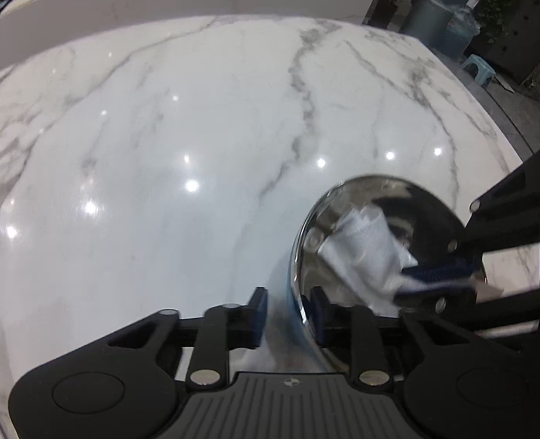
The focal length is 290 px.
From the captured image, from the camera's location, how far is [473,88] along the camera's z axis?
1340mm

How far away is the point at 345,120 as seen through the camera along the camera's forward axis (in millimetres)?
270

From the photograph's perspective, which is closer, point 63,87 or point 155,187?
point 155,187

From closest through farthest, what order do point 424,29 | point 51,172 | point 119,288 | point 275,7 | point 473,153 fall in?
point 119,288, point 51,172, point 473,153, point 275,7, point 424,29

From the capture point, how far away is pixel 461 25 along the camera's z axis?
121.5 centimetres

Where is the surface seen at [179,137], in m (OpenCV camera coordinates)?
(-0.074, -0.067, 0.221)

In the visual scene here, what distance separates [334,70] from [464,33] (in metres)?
1.807

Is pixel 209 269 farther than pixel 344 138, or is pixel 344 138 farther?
pixel 344 138

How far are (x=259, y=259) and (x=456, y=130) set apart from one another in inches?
12.86

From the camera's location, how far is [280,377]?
6.4 centimetres

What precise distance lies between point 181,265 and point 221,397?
5.03 inches

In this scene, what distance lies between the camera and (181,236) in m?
0.184

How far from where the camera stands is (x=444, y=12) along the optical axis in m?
1.051

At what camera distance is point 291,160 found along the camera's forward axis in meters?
0.231

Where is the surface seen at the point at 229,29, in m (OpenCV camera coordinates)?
(-0.057, -0.253, 0.322)

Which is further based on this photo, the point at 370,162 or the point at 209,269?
the point at 370,162

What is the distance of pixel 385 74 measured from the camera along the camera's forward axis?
0.342 metres

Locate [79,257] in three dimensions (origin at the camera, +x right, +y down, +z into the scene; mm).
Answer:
(-127, 24, 161)

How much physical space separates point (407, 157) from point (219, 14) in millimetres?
1149

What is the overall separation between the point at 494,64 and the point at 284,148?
264.1 cm

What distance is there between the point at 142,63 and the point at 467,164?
395 mm

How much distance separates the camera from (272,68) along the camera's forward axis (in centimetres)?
28.9

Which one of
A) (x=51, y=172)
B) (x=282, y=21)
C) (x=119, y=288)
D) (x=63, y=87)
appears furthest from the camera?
(x=282, y=21)
